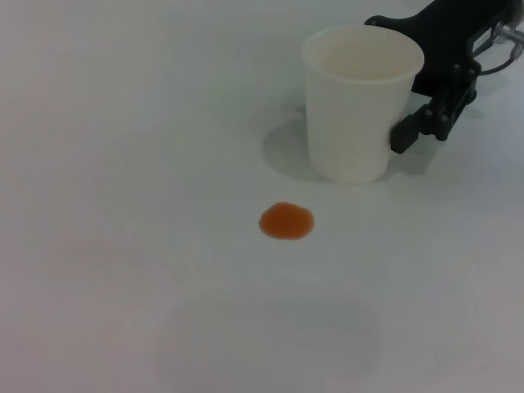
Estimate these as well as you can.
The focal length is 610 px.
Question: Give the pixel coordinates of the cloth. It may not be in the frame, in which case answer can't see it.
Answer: can't see it

